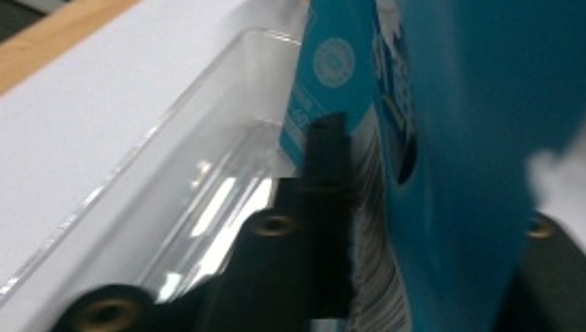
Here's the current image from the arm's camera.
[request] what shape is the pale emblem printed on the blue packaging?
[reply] it's round, like a badge or seal.
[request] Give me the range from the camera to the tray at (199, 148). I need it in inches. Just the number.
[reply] 12.8
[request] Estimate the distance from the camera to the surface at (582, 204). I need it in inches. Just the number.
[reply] 11.7
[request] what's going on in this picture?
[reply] a black gripper is up close to a blue package with white printing, next to a clear plastic container on a white surface.
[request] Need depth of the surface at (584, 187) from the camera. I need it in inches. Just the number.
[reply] 12.0
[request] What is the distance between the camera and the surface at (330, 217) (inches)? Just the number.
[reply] 3.4
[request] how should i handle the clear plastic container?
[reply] hold it gently by the rim so the thin plastic doesn't bend or crack.
